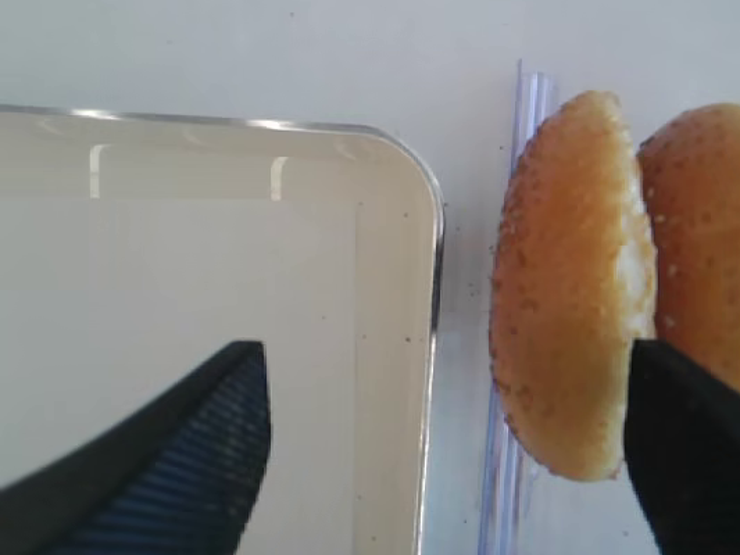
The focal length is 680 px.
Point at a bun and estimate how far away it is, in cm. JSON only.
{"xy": [575, 275], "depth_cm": 13.0}
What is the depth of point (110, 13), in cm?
23.8
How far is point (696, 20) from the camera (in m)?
0.22
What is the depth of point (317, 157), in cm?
23.5
